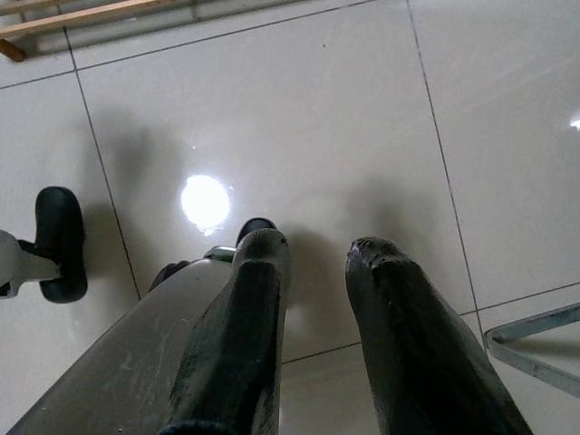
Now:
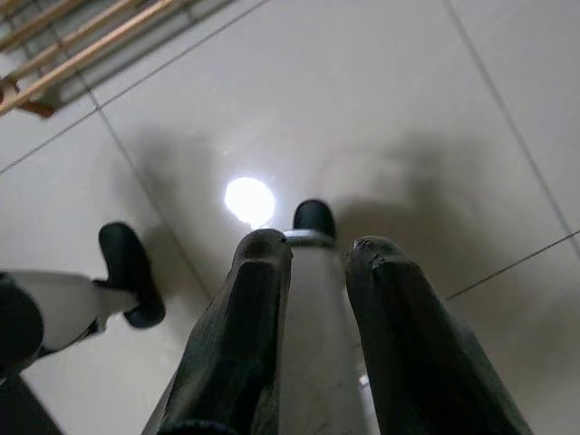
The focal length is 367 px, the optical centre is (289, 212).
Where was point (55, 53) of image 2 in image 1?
[46, 3]
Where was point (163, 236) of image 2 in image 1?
[106, 214]
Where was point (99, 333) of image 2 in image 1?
[8, 297]
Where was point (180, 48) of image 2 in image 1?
[177, 40]
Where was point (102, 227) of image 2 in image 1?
[44, 189]
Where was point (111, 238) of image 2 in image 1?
[50, 203]
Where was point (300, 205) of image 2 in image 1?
[250, 220]
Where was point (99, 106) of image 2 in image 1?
[77, 68]
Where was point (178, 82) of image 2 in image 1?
[165, 71]
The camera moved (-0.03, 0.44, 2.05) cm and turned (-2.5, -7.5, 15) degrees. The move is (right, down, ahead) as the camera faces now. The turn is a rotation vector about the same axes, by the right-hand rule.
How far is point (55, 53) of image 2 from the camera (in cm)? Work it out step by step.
Match in image 1: (46, 3)
Lens distortion: small
Without the rotation = (46, 3) rotated by (2.5, 7.5, -15) degrees = (62, 60)
Shift in x = 62 − 55 = 7 px, too small to triangulate
Estimated depth ≈ 57.2 cm
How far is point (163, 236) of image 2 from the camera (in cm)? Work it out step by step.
Match in image 1: (106, 214)
Lens distortion: small
Without the rotation = (106, 214) rotated by (2.5, 7.5, -15) degrees = (167, 237)
Shift in x = 167 − 163 = 4 px, too small to triangulate
Estimated depth ≈ 63.6 cm
